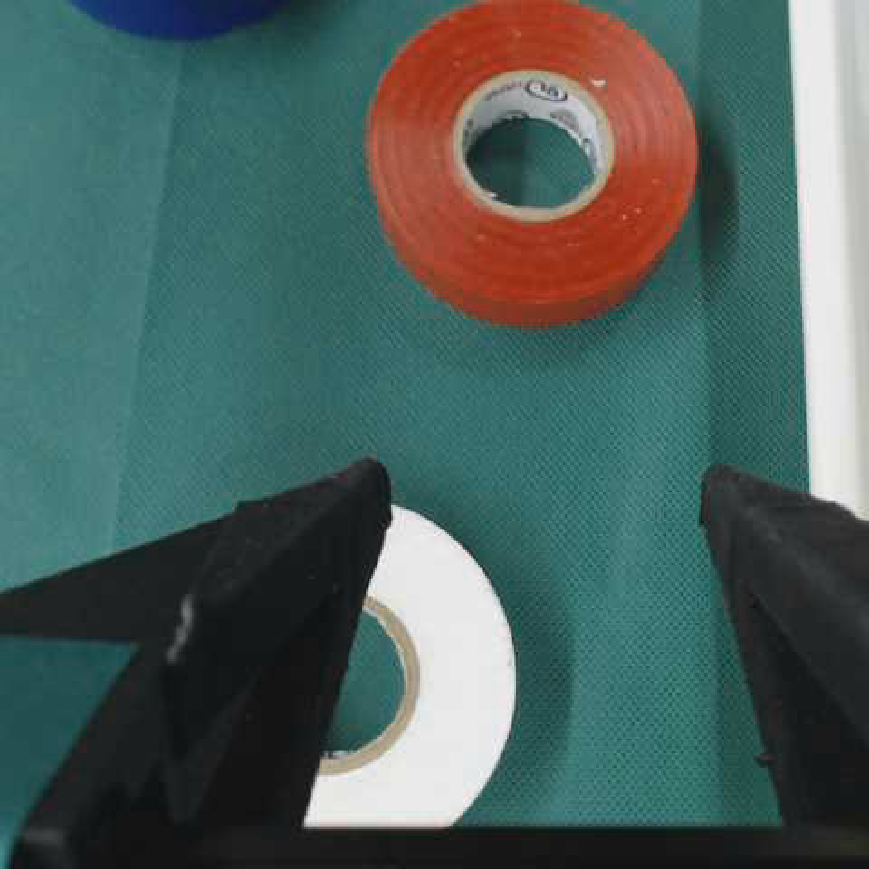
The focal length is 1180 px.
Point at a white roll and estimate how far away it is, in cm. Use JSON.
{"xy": [420, 773], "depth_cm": 23.4}
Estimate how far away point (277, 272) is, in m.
0.270
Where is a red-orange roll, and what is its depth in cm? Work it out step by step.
Pixel: (556, 62)
Edges: (370, 162), (696, 162)
Span in the image = 696 - 370 = 326 px
True span ~ 7.2 cm
Distance from the camera = focal length * true span / span in the image = 1180 * 7.2 / 326 = 26.1 cm
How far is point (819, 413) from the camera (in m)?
0.230
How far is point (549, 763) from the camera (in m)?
0.253
